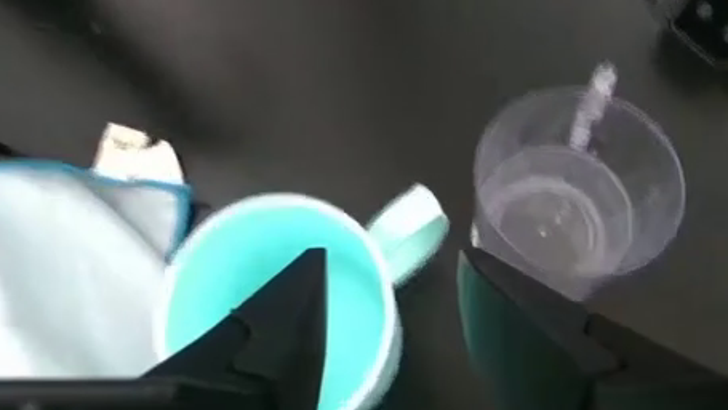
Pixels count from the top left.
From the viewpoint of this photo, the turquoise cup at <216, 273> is 8 inches away.
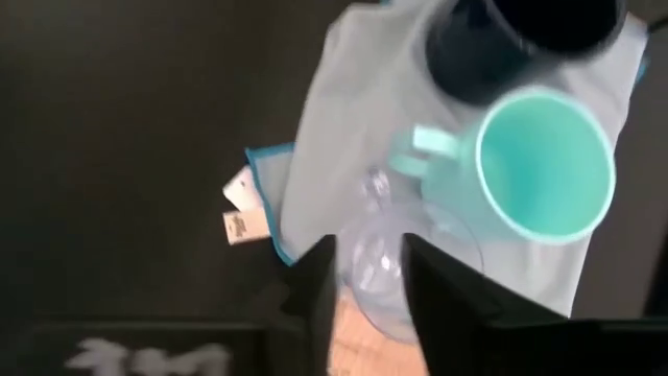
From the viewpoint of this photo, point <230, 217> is 11 inches away.
